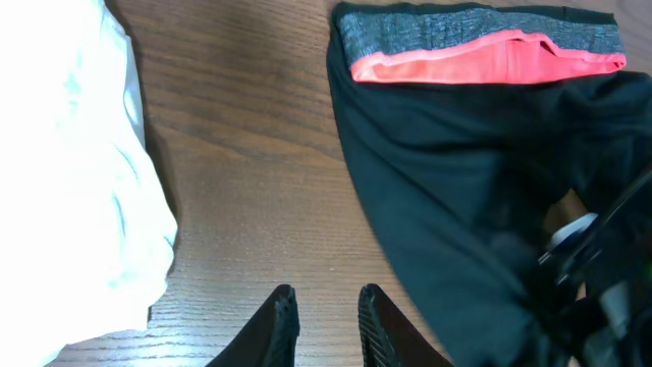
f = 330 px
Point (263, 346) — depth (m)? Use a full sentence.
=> Point (263, 346) appears at a camera distance of 0.060 meters.
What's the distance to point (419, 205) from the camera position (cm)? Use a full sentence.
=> Looking through the camera, point (419, 205) is about 29.3 centimeters away.
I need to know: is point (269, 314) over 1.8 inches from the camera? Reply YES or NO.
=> YES.
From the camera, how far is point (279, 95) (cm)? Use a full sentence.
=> Point (279, 95) lies at roughly 26.5 centimeters from the camera.
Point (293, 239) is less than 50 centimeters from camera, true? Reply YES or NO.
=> YES.
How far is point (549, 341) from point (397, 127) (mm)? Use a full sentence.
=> As the crow flies, point (549, 341) to point (397, 127) is 261 millimeters.
